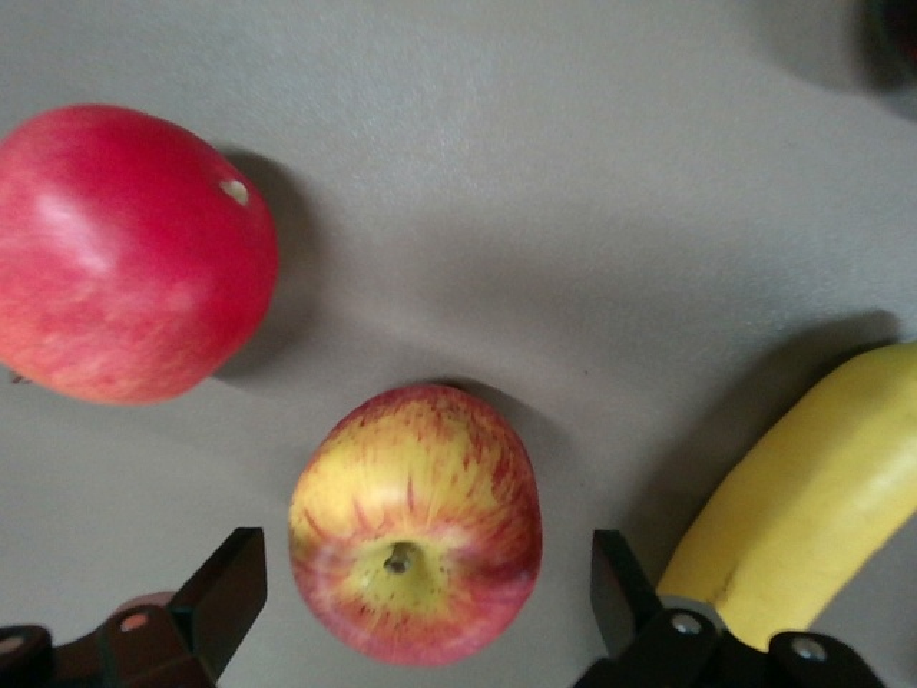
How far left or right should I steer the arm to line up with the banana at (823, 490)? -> About 11 centimeters right.
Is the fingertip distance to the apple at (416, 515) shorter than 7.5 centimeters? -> yes
